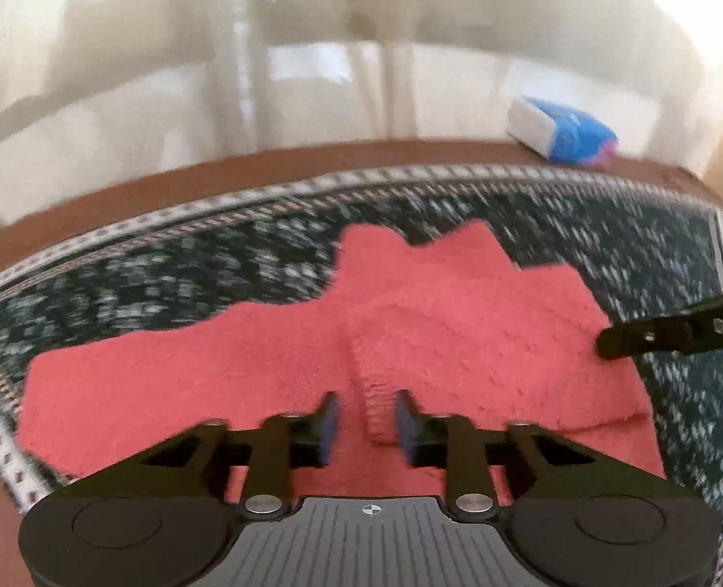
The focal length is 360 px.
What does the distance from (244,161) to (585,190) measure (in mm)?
363

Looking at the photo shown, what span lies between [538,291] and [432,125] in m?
0.276

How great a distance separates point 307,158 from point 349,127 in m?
0.073

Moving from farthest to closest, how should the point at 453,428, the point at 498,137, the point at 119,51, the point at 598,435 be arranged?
the point at 498,137 > the point at 119,51 > the point at 598,435 > the point at 453,428

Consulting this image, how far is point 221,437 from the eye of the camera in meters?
0.081

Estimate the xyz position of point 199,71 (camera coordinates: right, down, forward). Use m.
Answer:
(-0.160, -0.221, 0.280)

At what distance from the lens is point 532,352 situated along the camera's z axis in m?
0.178

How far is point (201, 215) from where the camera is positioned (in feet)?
0.873

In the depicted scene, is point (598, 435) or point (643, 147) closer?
point (598, 435)

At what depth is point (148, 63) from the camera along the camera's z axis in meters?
0.253

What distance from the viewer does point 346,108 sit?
1.161 feet

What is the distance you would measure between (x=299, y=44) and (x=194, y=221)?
20.4 centimetres

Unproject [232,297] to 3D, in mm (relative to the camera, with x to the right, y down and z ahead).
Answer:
(-79, 2, 212)

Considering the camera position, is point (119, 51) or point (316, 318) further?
point (119, 51)

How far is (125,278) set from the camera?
0.722ft

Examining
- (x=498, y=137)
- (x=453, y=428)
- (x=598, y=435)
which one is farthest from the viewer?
(x=498, y=137)

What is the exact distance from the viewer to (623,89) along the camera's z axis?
37.7cm

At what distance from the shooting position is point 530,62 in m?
0.346

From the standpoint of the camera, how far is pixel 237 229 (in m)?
0.254

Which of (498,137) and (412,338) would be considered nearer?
(412,338)

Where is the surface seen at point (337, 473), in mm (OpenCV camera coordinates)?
(-10, 76, 139)

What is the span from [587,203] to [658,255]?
0.306 ft

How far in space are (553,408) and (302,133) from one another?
0.350 m
